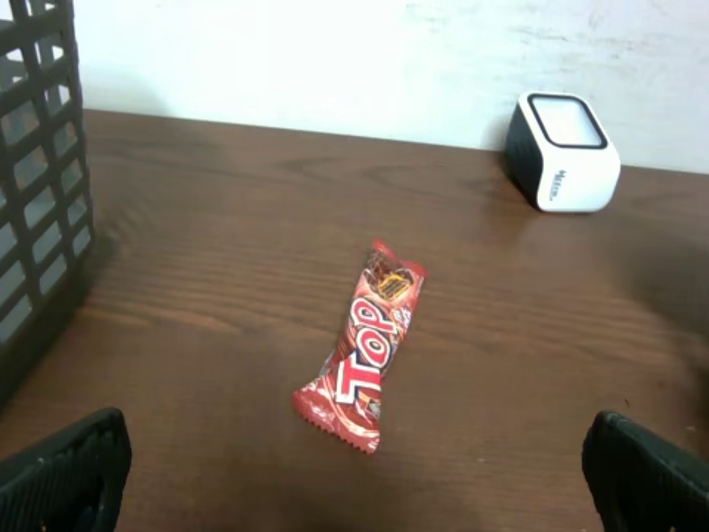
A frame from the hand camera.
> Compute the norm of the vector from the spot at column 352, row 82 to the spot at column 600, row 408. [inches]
17.1 in.
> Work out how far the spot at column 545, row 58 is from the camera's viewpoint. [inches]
21.5 in.
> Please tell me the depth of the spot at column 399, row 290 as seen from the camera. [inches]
14.0 in.
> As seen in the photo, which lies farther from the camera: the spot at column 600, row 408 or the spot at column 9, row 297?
The spot at column 600, row 408.
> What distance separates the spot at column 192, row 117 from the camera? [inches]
23.5 in.
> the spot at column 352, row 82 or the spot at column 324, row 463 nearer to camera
The spot at column 324, row 463.
